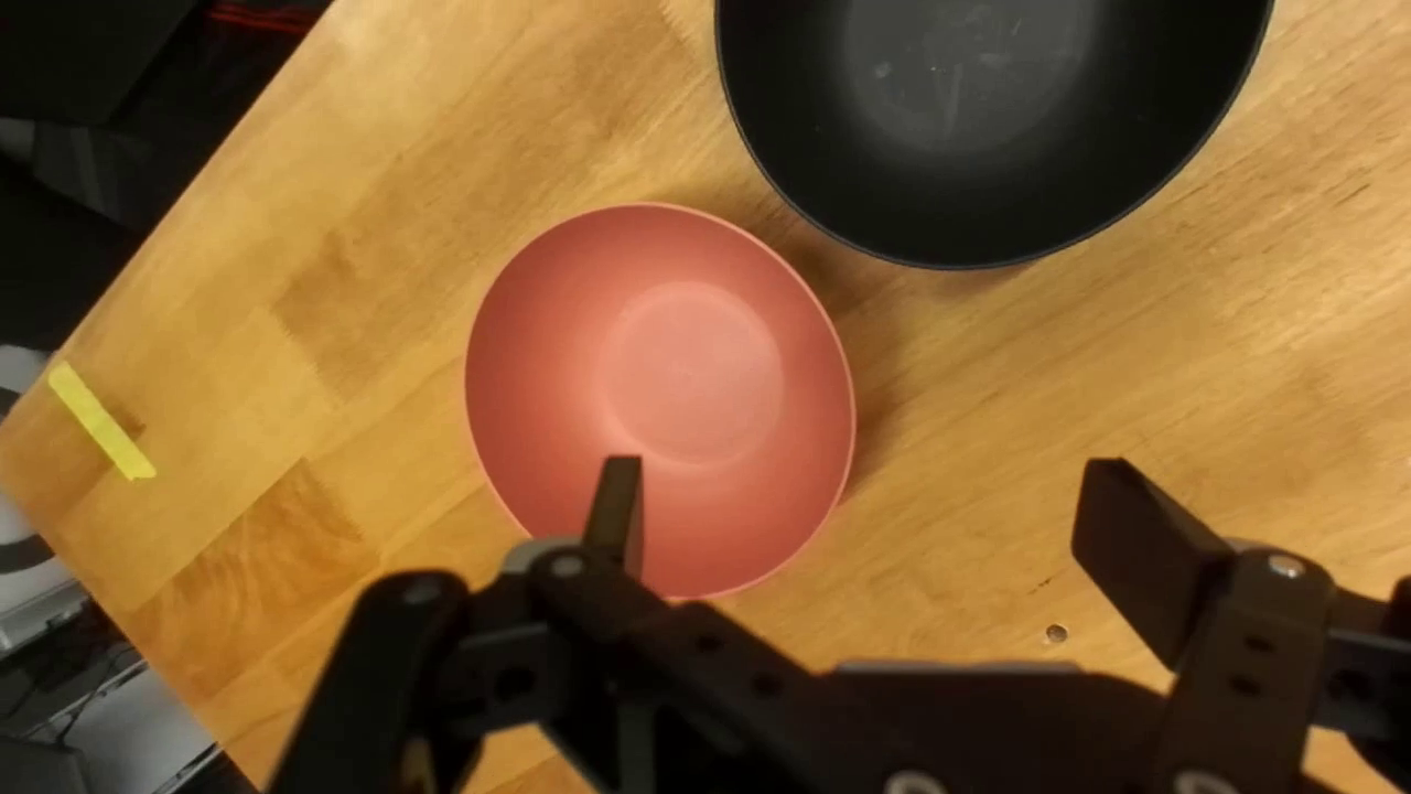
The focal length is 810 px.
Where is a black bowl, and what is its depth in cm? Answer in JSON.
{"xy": [962, 125], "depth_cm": 32.6}
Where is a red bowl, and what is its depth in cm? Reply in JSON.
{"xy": [654, 354], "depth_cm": 39.6}
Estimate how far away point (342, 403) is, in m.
0.456
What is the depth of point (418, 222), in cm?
41.0
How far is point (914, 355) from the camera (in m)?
0.364
